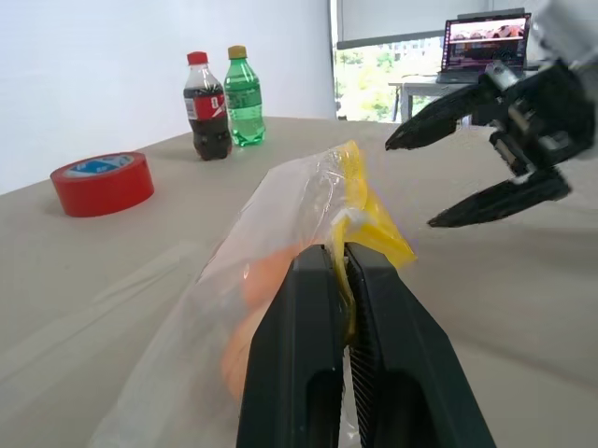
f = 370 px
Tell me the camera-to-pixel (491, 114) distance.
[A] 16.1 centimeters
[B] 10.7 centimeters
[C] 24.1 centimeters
[C] 24.1 centimeters

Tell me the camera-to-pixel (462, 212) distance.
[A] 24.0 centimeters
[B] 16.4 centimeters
[A] 24.0 centimeters

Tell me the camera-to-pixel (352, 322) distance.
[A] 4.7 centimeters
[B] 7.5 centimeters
[B] 7.5 centimeters

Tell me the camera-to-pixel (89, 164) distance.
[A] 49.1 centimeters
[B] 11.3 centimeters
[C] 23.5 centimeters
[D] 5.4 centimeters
[A] 49.1 centimeters

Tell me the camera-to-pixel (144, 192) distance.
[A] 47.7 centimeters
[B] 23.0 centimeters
[A] 47.7 centimeters

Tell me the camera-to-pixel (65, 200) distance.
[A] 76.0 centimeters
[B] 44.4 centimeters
[B] 44.4 centimeters

